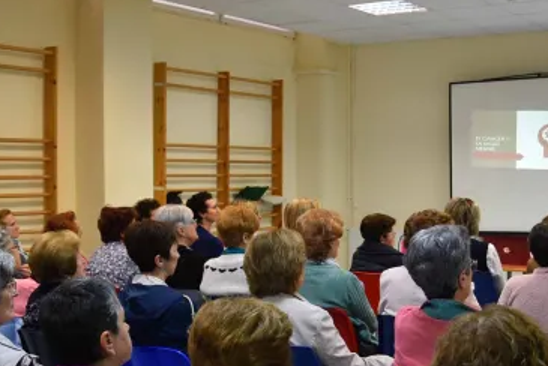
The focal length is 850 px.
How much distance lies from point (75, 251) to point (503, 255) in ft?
23.5

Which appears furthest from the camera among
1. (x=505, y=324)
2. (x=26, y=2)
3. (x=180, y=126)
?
(x=180, y=126)

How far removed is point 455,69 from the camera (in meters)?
10.5

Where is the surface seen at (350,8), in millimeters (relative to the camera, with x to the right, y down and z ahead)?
(796, -1808, 8744)

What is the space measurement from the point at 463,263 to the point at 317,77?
8.06 metres

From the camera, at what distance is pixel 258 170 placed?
10298 mm

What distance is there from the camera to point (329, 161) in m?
10.9

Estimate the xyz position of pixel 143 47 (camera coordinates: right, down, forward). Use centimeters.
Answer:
(-125, -131, 842)

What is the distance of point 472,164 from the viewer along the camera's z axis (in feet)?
33.5

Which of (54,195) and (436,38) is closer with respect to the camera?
(54,195)

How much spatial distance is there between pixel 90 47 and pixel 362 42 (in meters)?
4.06

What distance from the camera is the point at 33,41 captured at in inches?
313

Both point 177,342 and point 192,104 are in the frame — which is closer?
point 177,342

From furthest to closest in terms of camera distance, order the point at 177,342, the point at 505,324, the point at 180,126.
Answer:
the point at 180,126 > the point at 177,342 > the point at 505,324

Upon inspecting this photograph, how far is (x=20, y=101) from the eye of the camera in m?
7.88

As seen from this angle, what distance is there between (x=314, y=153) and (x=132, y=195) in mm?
3188

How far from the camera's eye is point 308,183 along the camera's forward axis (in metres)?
10.9

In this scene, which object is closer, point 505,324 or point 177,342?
point 505,324

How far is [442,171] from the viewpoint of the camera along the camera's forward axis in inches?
419

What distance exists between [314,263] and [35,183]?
492cm

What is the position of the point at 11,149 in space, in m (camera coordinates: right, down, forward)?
(-2.30, -0.30, 7.82)

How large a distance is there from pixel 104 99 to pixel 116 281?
13.5 feet

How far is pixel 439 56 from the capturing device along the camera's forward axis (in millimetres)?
10625
